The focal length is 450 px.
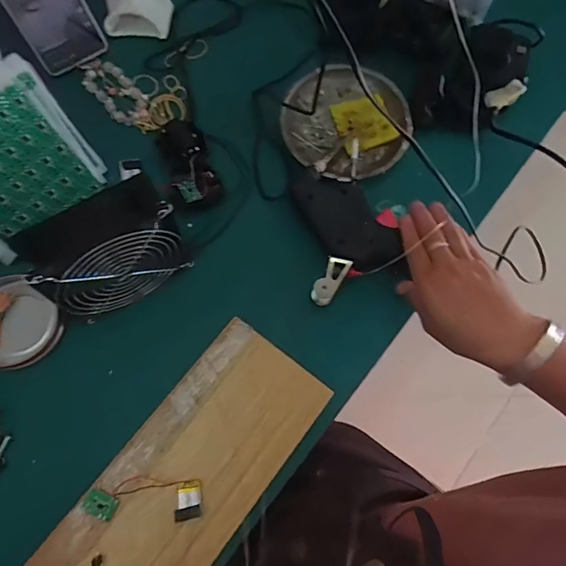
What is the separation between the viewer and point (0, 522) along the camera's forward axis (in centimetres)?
38.3

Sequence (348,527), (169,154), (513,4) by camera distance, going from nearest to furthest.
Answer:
(348,527)
(169,154)
(513,4)

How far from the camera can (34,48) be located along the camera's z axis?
513 mm

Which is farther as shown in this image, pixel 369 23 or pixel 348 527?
pixel 369 23

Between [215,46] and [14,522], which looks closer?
[14,522]

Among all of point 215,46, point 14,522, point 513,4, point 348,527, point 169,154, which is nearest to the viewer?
point 348,527

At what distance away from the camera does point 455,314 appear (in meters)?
0.382

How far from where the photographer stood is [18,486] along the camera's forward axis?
394 mm

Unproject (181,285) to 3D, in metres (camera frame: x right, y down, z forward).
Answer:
(-0.102, 0.003, 0.453)

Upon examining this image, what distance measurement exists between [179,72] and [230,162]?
5.58 inches

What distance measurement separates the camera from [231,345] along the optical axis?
16.98 inches

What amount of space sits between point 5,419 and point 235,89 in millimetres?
416

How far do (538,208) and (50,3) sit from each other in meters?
0.608

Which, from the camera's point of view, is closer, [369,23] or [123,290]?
[123,290]

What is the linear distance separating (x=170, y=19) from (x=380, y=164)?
12.47 inches

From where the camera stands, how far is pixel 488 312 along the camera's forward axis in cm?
37.0

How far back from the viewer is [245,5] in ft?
1.855

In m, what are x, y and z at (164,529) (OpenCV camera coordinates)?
(-0.098, 0.203, 0.373)

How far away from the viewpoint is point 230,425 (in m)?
0.407

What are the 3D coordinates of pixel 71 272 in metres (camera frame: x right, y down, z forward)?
(-0.166, -0.008, 0.356)

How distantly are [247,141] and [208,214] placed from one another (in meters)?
0.100

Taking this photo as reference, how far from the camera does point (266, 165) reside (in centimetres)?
50.5

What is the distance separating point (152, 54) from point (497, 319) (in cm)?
49.0
